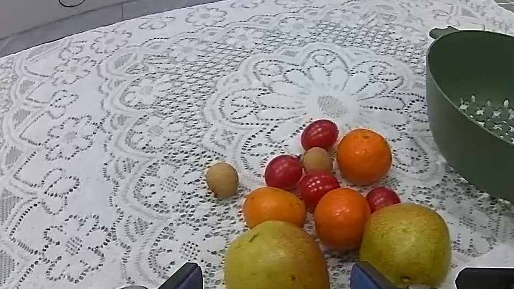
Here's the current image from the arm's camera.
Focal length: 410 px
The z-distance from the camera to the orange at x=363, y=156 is 32.1 cm.
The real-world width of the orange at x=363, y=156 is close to 4.5 cm.
